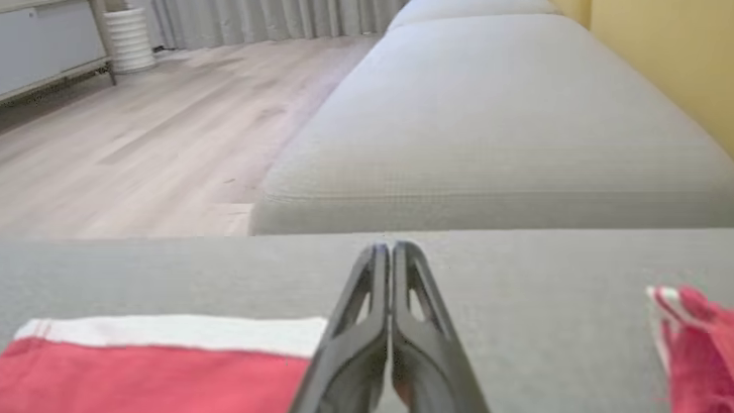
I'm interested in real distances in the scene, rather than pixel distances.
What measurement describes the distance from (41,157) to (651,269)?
2.115m

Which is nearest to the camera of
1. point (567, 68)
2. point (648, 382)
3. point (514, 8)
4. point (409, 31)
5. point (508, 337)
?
point (648, 382)

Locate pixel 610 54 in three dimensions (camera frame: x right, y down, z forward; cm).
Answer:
(44.6, -28.0, 90.0)

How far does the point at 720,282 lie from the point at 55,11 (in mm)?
2938

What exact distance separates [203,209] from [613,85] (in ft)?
3.301

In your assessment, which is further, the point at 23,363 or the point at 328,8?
the point at 328,8

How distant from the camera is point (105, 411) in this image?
0.197m

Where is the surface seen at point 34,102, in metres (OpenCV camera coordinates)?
(-1.793, -0.561, 2.737)

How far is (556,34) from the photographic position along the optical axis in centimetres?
107.0

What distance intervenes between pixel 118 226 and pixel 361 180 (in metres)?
0.964

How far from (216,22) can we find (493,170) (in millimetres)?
3641

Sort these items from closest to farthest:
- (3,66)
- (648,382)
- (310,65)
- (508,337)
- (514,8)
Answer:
(648,382)
(508,337)
(514,8)
(3,66)
(310,65)

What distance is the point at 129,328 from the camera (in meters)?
0.234

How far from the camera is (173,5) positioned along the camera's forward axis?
12.111 ft

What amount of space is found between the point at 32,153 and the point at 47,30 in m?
0.847

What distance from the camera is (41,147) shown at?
1.978 meters

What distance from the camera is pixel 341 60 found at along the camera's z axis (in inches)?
110.93

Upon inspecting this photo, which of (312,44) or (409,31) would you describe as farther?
(312,44)

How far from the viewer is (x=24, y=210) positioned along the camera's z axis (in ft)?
4.774

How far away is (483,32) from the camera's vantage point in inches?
45.27

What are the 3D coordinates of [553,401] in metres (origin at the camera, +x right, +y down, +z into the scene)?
(0.083, 0.087, 0.217)

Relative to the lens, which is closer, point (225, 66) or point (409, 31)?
point (409, 31)

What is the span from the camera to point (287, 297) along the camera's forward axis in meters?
0.314
